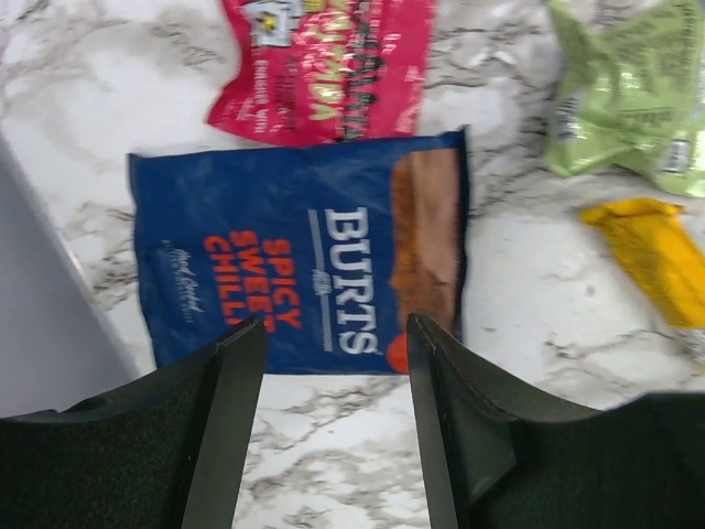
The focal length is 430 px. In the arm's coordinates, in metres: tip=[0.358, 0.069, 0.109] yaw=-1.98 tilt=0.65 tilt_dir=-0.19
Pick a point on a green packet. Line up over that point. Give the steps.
Green packet: at (628, 101)
Going straight down, the gripper lands at: (362, 276)
Error right in the picture ≈ 0.109 m
Error up in the picture ≈ 0.079 m
Picture right, in the arm's axes = (cos(yaw), sin(yaw)) = (cos(-1.98), sin(-1.98)) = (-0.398, -0.917)
Picture up, in the arm's axes = (-sin(yaw), cos(yaw)) = (0.917, -0.398)
Move = error right × picture right + error up × picture up = 0.109 × (-0.398, -0.917) + 0.079 × (0.917, -0.398) = (0.029, -0.131) m
New position = tip + move = (0.358, 0.069) + (0.029, -0.131) = (0.387, -0.062) m
Distance to move = √(0.029² + (-0.131)²) = 0.134 m
Lined up already (within 0.02 m)? 0.134 ≥ 0.02, so no
